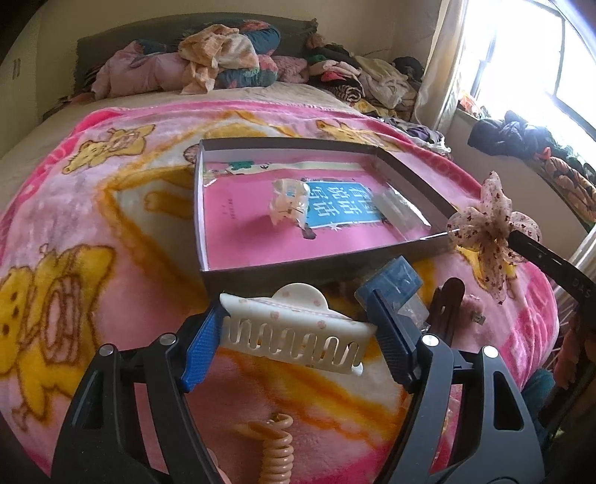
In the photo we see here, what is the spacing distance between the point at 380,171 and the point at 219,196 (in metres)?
0.279

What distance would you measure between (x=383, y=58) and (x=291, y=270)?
8.144ft

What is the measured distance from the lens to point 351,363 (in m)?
0.095

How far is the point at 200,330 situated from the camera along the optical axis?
0.080 meters

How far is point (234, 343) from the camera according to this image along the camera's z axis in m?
0.099

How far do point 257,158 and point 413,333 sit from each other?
0.305 metres

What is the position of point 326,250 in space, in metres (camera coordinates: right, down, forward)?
(0.027, 0.013, 0.211)

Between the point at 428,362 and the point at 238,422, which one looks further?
the point at 238,422

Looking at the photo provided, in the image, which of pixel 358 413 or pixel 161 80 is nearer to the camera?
pixel 358 413

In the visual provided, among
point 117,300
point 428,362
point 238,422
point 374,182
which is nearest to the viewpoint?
point 428,362

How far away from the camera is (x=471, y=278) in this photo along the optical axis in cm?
22.2

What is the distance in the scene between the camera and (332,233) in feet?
0.749

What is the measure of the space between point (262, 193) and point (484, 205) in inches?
9.23

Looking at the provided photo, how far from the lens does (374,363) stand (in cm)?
14.4

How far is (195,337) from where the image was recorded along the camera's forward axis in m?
0.075

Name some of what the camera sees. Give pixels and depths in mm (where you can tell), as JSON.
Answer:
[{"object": "grey box", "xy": [298, 271], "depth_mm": 151}, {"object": "clear hair clip", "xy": [289, 201]}, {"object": "clear packet", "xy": [398, 204]}, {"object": "dark brown clip", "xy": [446, 302], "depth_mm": 173}, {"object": "blue case", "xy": [395, 279], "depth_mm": 150}, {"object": "beige spiral hair tie", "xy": [276, 450]}]

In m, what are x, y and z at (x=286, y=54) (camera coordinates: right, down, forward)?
(-0.089, -1.492, 1.435)

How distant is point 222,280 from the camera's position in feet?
0.438
